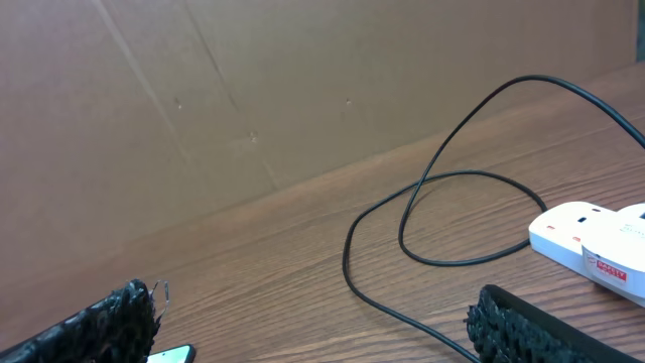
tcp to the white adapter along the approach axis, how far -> about 13.2 centimetres
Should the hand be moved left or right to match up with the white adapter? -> right
